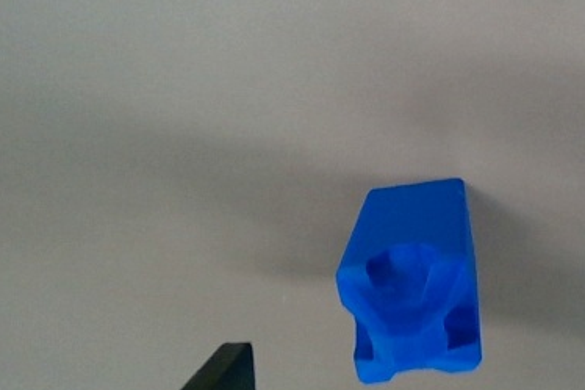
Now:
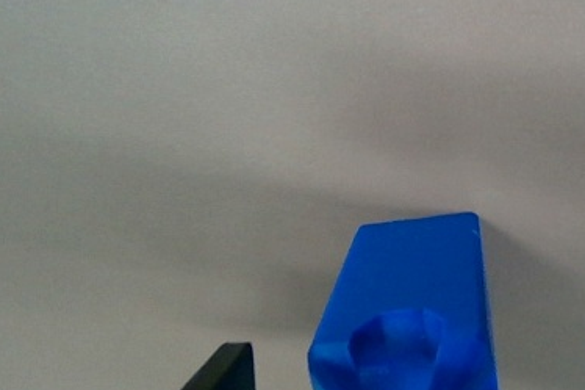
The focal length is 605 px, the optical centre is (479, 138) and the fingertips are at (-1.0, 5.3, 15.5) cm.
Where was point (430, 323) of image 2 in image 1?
[424, 253]
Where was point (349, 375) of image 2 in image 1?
[366, 288]
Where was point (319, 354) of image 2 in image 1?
[344, 274]
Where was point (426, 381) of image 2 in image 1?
[422, 293]
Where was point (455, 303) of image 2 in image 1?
[445, 240]
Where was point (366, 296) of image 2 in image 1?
[377, 237]
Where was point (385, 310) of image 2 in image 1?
[392, 245]
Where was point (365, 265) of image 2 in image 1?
[375, 215]
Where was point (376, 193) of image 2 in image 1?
[380, 161]
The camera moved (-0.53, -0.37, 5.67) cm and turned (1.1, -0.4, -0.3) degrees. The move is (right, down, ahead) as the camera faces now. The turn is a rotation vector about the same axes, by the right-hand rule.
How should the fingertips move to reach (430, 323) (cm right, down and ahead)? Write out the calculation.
Same point in image 1: (424, 253)
Lens distortion: small
With the camera's turn undone = (424, 253) rotated by (-1.1, 0.4, 0.3) degrees = (427, 265)
Shift in y = 265 − 323 = -58 px
Pixels from centre = 265 − 138 = 127 px
Depth = (focal length × move down − pixels from centre × move ahead) ÷ shift = (605 × (-0.37) − 127 × 5.67) ÷ (-58) = (-223.85 − 720.09) ÷ (-58) = -943.94 ÷ (-58) = 16.3 cm
Right of the camera = (x − centre x) × depth ÷ focal length = (430 − 479) × 16.3 ÷ 605 = -1.3 cm
Down from the camera = (y − centre y) × depth ÷ focal length = (323 − 138) × 16.3 ÷ 605 = 5.0 cm
From the fingertips = (right, down, depth) − fingertips = (-1.3, 5.0, 16.3) − (-1.0, 5.3, 15.5) = (-0.3, -0.3, 0.8) cm
Between the fingers? maybe
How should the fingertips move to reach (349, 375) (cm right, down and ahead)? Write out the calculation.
Same point in image 1: (366, 288)
Lens distortion: small
With the camera's turn undone = (366, 288) rotated by (-1.1, 0.4, 0.3) degrees = (369, 300)
Shift in y = 300 − 375 = -75 px
Pixels from centre = 300 − 138 = 162 px
Depth = (focal length × move down − pixels from centre × move ahead) ÷ shift = (605 × (-0.37) − 162 × 5.67) ÷ (-75) = (-223.85 − 918.54) ÷ (-75) = -1142.39 ÷ (-75) = 15.2 cm
Right of the camera = (x − centre x) × depth ÷ focal length = (349 − 479) × 15.2 ÷ 605 = -3.3 cm
Down from the camera = (y − centre y) × depth ÷ focal length = (375 − 138) × 15.2 ÷ 605 = 6.0 cm
From the fingertips = (right, down, depth) − fingertips = (-3.3, 6.0, 15.2) − (-1.0, 5.3, 15.5) = (-2.3, 0.7, -0.3) cm
Between the fingers? maybe
